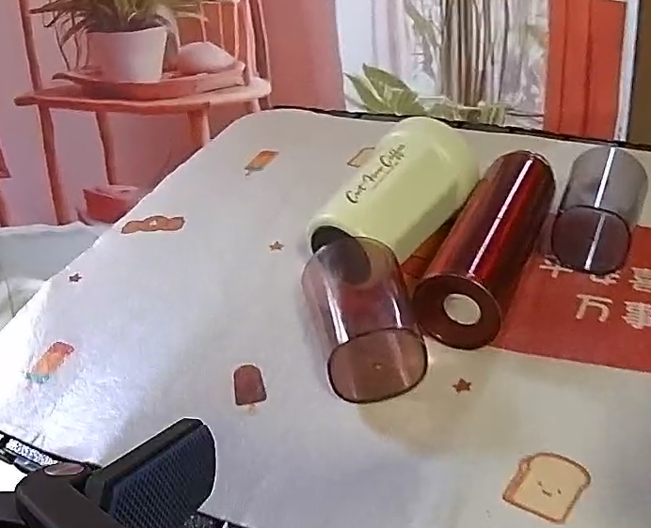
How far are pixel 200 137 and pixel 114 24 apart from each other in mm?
218

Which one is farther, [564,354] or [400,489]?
[564,354]

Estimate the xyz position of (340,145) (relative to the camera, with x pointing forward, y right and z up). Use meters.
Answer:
(0.718, 0.014, 0.122)

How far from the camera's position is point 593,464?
14.50 inches

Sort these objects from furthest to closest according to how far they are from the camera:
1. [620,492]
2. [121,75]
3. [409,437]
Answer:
[121,75] > [409,437] > [620,492]

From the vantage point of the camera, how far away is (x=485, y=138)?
0.693 m

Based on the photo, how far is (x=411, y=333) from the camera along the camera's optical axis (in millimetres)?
404

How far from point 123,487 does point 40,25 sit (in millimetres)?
1057

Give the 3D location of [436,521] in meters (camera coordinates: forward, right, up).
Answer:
(0.356, 0.057, -0.139)

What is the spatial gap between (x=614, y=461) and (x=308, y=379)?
0.200 metres

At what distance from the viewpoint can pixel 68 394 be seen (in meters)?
0.467

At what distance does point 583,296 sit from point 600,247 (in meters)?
0.040

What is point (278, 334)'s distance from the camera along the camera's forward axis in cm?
49.2

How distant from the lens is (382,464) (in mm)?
392

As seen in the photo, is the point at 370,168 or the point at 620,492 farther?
the point at 370,168

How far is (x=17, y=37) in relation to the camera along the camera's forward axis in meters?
1.009

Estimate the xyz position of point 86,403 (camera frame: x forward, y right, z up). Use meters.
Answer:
(0.458, -0.167, -0.094)

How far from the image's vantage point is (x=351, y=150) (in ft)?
2.309

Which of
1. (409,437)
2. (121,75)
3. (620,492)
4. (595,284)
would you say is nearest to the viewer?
(620,492)

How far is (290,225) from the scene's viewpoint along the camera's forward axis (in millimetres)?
604

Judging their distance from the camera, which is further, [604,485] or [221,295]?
[221,295]

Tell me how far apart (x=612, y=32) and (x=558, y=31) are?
0.070 meters

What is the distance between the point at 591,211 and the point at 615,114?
445mm
